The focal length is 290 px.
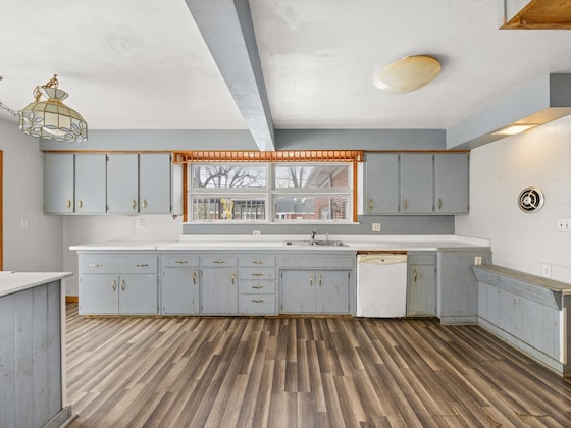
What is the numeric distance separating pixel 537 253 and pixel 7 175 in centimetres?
580

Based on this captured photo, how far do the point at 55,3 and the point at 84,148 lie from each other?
2.71 meters

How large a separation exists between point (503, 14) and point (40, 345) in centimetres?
266

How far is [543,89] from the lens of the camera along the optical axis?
229cm

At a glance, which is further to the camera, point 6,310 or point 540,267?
point 540,267

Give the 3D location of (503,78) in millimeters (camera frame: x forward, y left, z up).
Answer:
(2348, -1820, 1127)

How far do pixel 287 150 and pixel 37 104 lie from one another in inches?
99.0

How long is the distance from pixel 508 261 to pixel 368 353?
6.25ft

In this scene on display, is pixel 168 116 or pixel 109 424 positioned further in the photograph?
pixel 168 116

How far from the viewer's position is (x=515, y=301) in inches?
108

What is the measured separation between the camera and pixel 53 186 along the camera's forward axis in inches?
152

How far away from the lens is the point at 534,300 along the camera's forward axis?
2510 millimetres

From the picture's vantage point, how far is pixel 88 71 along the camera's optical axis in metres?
2.24

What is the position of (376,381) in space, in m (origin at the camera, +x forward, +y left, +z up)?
(2.22, -0.72, -1.31)

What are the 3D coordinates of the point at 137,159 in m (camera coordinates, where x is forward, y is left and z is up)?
(3.87, 1.98, 0.73)

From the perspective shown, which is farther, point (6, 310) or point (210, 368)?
point (210, 368)

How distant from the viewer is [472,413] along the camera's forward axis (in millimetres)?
1875

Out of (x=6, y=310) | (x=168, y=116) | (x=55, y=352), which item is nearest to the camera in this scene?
(x=6, y=310)

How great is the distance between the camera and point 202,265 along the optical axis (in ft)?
11.7

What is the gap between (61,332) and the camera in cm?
184

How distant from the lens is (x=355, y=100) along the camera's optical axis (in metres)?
2.81

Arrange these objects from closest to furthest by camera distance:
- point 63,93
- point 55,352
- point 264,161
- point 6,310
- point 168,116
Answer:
point 6,310 < point 55,352 < point 63,93 < point 168,116 < point 264,161

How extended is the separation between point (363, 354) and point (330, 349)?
0.31 metres
